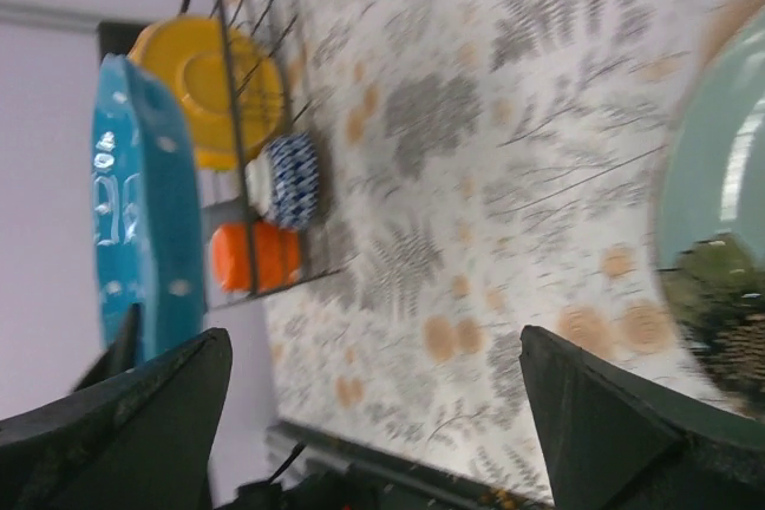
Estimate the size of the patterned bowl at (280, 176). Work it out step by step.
Real size ~ 9.9 cm
Edge pixels: (282, 137), (282, 227)
Size in the image = 227 - 137 = 90 px
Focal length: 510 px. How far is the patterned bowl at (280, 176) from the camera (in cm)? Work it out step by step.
Distance = focal length * real size / size in the image = 510 * 9.9 / 90 = 56.1 cm
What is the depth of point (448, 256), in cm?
41.3
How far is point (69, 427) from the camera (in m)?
0.074
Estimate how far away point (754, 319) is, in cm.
21.5
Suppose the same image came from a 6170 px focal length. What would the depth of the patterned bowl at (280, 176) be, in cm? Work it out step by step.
Distance = focal length * real size / size in the image = 6170 * 9.9 / 90 = 678.7 cm
